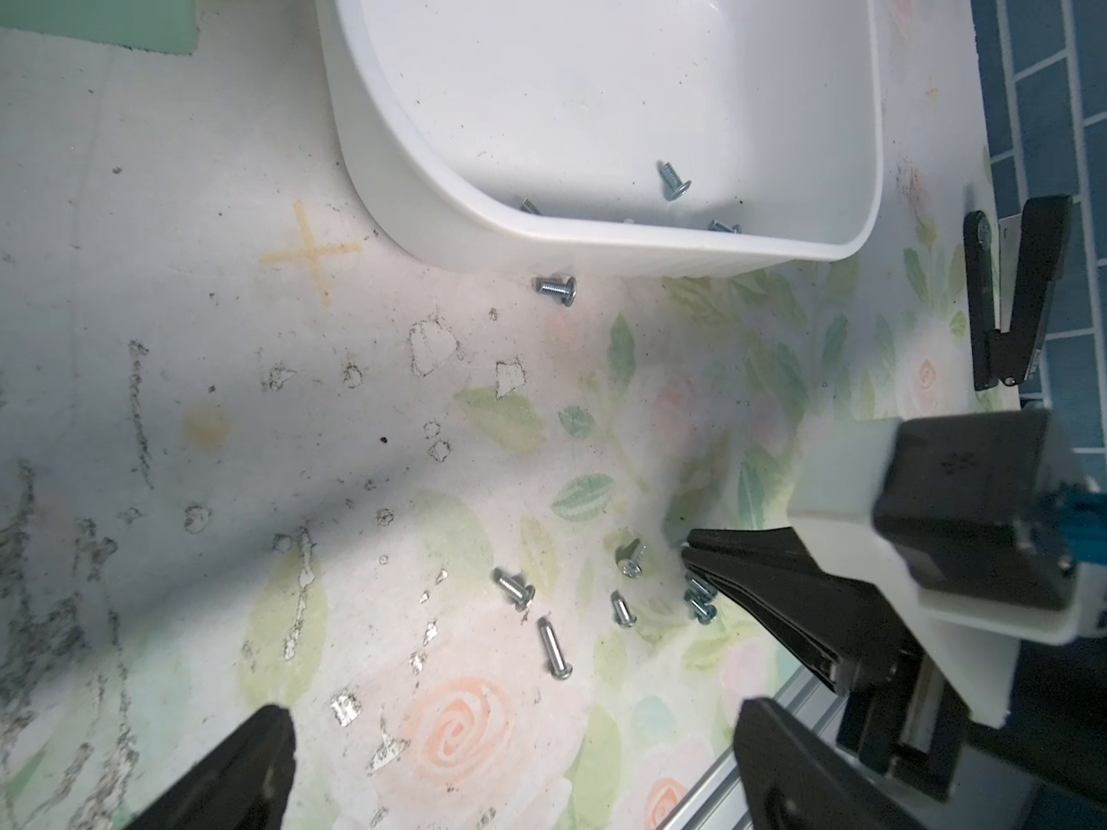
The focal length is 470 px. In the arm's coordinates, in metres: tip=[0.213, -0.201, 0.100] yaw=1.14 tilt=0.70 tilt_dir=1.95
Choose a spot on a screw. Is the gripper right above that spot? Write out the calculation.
Screw: pixel (561, 669)
Going straight down, the gripper lands at: (395, 590)
Gap right in the image ≈ 0.074 m
Gap up in the image ≈ -0.043 m
Image right, in the arm's axes = (cos(yaw), sin(yaw)) = (cos(1.14), sin(1.14)) = (0.418, 0.909)
Image up, in the arm's axes = (-sin(yaw), cos(yaw)) = (-0.909, 0.418)
Move = gap right * image right + gap up * image up = 0.074 * (0.418, 0.909) + (-0.043) * (-0.909, 0.418) = (0.070, 0.049) m
Target = tip + move = (0.213, -0.201) + (0.070, 0.049) = (0.283, -0.152) m
Length of the move = sqrt(0.070^2 + 0.049^2) = 0.085 m
Lined up (within 0.02 m)? 0.085 >= 0.02, so no
